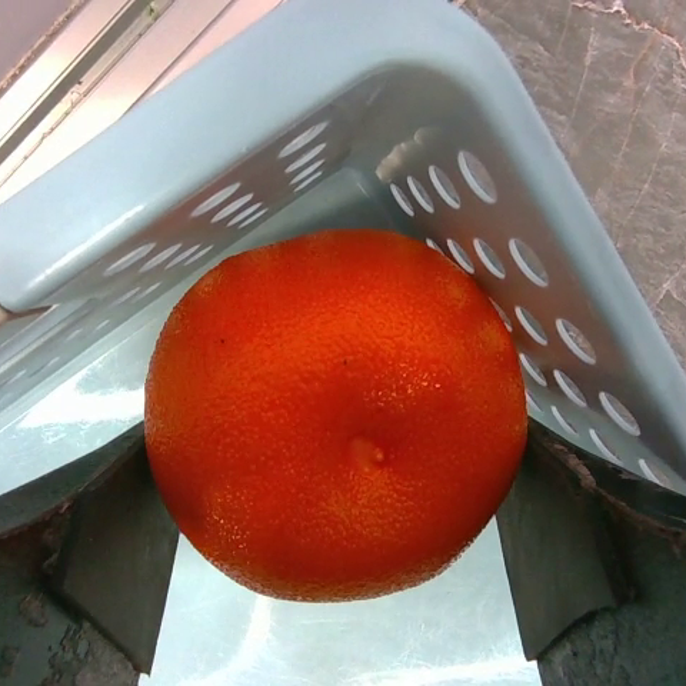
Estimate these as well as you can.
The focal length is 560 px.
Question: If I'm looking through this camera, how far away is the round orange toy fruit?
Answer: 3.6 in, roughly.

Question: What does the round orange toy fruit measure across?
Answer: Something like 2.8 in.

